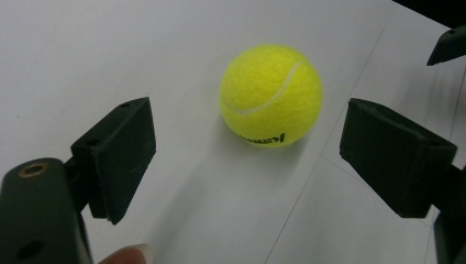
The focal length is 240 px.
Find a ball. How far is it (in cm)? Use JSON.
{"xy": [270, 95], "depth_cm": 12.9}
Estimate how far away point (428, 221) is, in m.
0.175
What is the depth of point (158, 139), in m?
0.170
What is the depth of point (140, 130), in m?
0.089
